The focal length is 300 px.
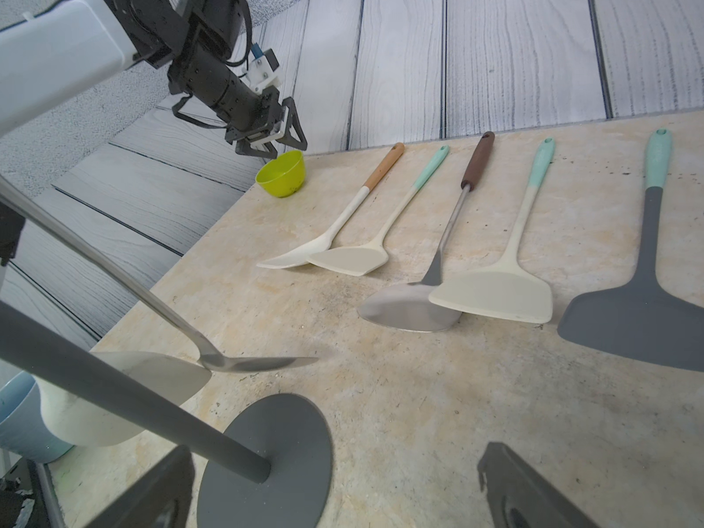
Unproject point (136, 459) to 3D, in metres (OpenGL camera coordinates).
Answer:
(-0.253, -0.213, -0.324)

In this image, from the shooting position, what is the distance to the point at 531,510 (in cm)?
6.8

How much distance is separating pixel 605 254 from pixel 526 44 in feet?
0.997

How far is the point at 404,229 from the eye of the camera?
16.10 inches

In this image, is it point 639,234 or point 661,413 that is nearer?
point 661,413

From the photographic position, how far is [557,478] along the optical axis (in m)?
0.190

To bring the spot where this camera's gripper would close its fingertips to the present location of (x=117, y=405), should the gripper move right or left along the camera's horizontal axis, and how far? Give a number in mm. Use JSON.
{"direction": "left", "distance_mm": 127}

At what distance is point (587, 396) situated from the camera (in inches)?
8.38

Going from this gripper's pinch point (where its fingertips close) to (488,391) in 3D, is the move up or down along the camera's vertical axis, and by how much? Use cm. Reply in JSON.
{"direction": "down", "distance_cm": 4.1}

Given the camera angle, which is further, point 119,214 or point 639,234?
point 119,214

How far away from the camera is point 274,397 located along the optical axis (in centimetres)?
30.4

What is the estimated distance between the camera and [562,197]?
1.120ft

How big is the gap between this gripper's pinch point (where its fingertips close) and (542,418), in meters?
0.192

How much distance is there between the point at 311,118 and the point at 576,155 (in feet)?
1.687

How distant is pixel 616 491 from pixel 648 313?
11.7 centimetres

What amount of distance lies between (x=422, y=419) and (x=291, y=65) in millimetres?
676

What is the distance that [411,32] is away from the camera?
495 millimetres

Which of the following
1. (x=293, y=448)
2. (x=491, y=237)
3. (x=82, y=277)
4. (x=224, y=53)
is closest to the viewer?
(x=293, y=448)

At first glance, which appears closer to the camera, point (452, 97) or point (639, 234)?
point (639, 234)

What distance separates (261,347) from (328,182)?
1.108 ft

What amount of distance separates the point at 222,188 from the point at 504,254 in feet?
2.215

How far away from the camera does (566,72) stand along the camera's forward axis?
41.5 centimetres

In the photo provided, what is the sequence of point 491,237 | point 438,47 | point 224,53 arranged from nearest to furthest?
point 491,237 → point 224,53 → point 438,47

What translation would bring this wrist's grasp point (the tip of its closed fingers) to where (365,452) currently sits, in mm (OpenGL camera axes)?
(14, -92, -148)

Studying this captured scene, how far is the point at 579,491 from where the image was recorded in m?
0.182

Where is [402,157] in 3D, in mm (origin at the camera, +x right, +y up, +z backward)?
(88, 175, -541)

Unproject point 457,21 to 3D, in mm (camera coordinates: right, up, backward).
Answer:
(152, 326, -454)
